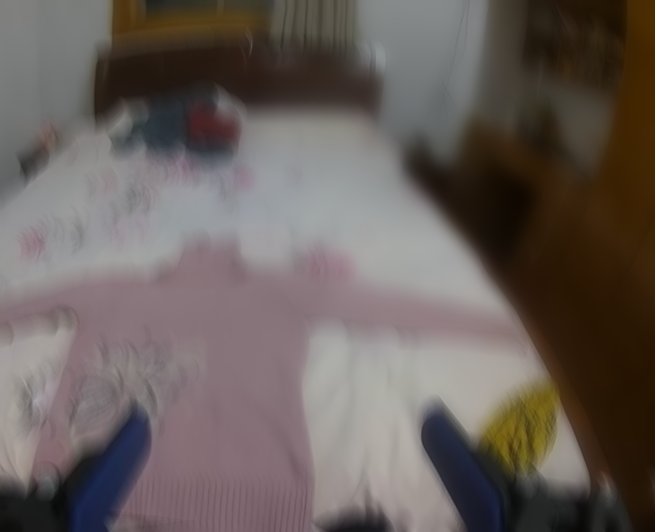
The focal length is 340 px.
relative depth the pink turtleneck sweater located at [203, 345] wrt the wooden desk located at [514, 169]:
-124 cm
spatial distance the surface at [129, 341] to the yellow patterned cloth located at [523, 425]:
68 cm
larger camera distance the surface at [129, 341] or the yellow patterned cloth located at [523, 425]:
the surface at [129, 341]
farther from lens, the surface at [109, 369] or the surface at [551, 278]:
the surface at [551, 278]
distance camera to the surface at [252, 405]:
45 cm
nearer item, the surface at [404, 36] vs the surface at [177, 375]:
the surface at [177, 375]
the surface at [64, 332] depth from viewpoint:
49 cm
